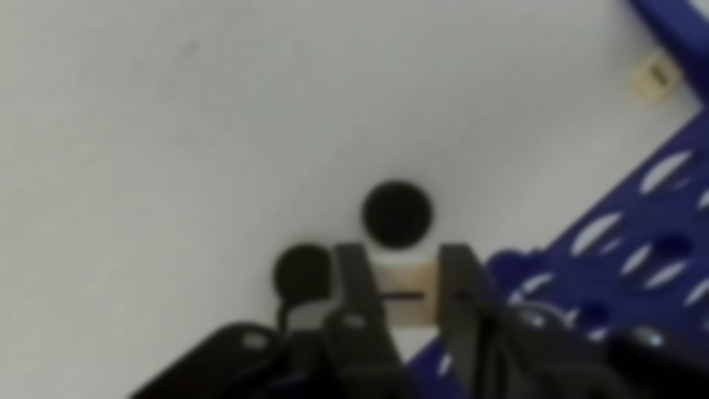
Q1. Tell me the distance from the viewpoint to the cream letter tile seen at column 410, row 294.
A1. Close to 0.163 m.

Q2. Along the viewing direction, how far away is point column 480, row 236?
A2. It's 0.335 m away.

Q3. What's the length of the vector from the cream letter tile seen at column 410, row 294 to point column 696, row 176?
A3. Best guess: 0.140 m.

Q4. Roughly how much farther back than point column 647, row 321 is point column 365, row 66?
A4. Point column 365, row 66 is farther by 0.081 m.

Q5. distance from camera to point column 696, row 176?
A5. About 0.252 m from the camera.

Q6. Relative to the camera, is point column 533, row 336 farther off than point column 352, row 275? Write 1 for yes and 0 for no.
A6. 0

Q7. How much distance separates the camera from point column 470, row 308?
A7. I'd say 0.145 m.

